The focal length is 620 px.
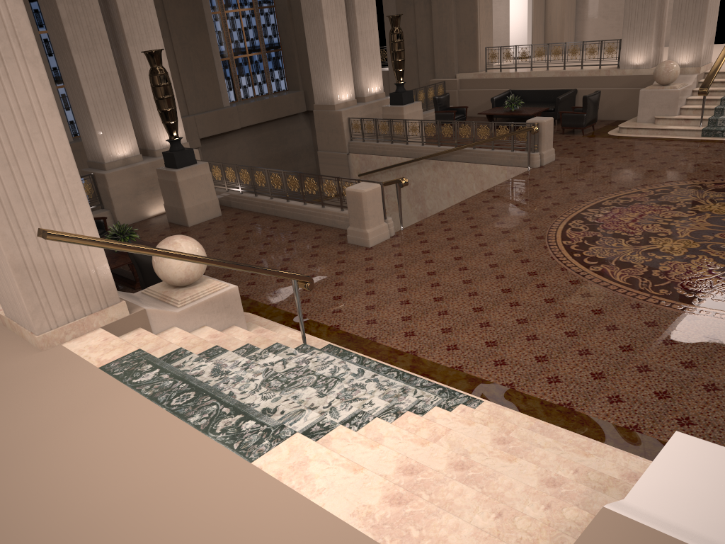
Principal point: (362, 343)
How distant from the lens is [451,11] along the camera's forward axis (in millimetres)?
16794

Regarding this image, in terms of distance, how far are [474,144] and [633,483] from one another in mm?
9642

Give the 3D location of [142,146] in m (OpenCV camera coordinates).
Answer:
(-4.25, -3.80, 12.06)

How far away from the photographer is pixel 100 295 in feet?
16.5

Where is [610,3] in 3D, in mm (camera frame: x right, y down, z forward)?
(7640, -10477, 19204)

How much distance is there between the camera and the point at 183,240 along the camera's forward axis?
18.9 feet

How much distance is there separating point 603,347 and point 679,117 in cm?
947

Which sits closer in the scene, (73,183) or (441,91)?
(73,183)

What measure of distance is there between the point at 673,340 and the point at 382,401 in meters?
3.10

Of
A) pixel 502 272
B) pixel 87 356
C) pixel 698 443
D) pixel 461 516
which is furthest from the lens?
pixel 502 272

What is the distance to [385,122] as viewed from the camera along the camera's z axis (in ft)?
45.7

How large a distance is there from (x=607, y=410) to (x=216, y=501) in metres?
3.27

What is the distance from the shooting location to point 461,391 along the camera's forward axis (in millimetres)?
5408

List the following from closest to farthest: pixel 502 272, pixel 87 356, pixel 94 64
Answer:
pixel 87 356 < pixel 502 272 < pixel 94 64

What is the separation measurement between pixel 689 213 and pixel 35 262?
8164 millimetres

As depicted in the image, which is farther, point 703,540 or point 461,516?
point 461,516

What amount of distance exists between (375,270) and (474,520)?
5460 mm

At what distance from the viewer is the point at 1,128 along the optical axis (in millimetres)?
4240

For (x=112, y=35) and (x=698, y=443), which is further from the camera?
(x=112, y=35)

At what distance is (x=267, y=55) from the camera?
2143 centimetres

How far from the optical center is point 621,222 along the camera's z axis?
8673 mm

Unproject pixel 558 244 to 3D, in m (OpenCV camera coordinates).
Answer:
(2.59, -1.31, 8.23)

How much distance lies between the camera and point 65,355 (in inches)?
185
